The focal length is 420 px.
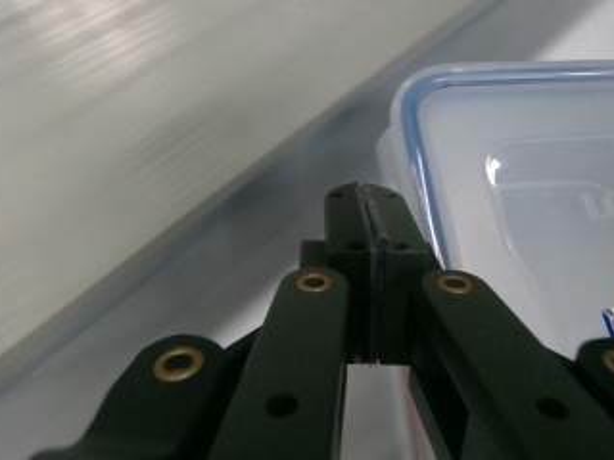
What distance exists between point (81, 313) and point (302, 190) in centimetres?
9.3

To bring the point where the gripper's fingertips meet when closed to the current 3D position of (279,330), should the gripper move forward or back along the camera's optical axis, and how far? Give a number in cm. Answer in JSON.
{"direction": "back", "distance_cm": 4.4}

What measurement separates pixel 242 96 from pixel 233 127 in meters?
0.017

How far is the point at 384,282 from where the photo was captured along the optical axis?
0.083 metres

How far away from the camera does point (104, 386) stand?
0.145 meters

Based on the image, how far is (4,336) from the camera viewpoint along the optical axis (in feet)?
0.452

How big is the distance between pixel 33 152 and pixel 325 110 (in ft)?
0.379

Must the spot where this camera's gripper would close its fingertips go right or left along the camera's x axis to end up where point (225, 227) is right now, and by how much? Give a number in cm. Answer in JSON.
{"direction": "left", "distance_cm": 4.9}

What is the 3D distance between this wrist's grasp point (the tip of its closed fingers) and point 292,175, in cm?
7.7

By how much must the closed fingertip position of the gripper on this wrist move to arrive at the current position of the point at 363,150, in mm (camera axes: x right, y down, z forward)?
(9, -38, 75)

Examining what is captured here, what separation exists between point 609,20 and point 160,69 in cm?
24.3

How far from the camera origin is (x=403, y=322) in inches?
3.28

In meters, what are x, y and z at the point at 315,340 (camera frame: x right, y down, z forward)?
(0.001, 0.017, 0.064)

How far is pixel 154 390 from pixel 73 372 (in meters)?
0.110

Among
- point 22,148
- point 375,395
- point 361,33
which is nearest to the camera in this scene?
point 375,395

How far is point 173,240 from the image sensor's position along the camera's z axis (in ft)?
0.523

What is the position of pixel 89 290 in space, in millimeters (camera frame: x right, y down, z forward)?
(-74, 21, 145)

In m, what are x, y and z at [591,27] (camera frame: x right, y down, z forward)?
(0.159, -0.113, 0.221)

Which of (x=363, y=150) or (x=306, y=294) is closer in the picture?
(x=306, y=294)

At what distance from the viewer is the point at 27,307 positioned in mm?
141

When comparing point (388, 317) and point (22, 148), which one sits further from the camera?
point (22, 148)

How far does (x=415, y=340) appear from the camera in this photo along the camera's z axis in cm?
8.0

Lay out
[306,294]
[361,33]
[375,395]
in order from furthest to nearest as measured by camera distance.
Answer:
1. [361,33]
2. [375,395]
3. [306,294]

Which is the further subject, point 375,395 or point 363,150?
point 363,150

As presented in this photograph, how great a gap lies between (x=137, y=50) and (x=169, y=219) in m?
0.087

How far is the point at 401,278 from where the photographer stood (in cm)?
8.3

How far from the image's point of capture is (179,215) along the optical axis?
0.511ft
